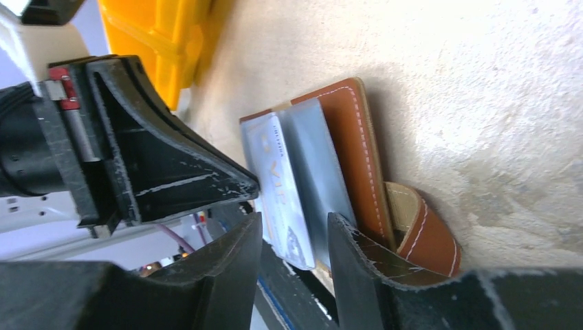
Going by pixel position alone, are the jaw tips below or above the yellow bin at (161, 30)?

below

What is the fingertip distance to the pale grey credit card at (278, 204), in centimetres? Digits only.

3.9

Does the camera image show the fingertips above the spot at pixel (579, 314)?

yes

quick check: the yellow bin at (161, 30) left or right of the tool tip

left

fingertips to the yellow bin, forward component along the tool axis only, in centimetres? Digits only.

16.8

